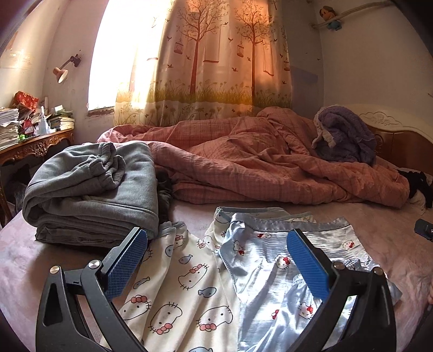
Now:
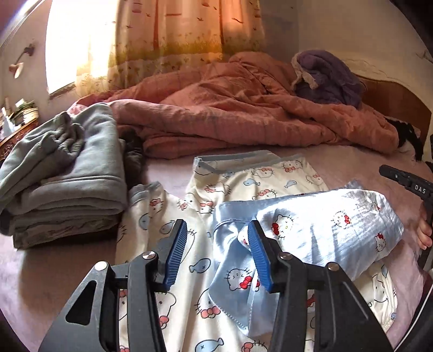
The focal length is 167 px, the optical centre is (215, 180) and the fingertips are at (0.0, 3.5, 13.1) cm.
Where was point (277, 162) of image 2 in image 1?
[287, 218]
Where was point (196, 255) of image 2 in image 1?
[205, 283]
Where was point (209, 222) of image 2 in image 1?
[220, 261]
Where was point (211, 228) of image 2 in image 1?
[221, 266]
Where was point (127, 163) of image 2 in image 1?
[159, 201]
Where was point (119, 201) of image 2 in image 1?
[152, 231]
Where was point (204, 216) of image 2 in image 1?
[217, 255]
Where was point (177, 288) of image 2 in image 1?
[185, 305]
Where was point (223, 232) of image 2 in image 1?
[231, 270]
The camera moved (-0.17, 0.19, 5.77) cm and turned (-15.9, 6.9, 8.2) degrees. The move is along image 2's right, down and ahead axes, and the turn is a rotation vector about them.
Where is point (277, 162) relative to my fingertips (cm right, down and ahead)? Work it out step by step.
Match in image 1: (287, 218)
Lens distortion: too large to triangulate
Depth ≈ 33.7 cm
Right of the camera ≈ 13.2 cm
Down from the camera ≈ -4.0 cm
Offset = (right, down, depth) - fingertips = (13.2, -4.0, 33.7) - (0.0, 3.5, 13.1) = (13.2, -7.5, 20.6) cm
Between the fingers? no
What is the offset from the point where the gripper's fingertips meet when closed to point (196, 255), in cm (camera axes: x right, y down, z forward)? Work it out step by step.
Match in image 1: (205, 283)
Lens distortion: too large to triangulate
Depth ≈ 17.6 cm
Right of the camera ≈ -2.2 cm
Down from the camera ≈ 8.6 cm
Offset = (right, down, depth) - fingertips = (-2.2, 8.6, 17.6) - (0.0, 3.5, 13.1) = (-2.2, 5.1, 4.5) cm
Between the fingers? no
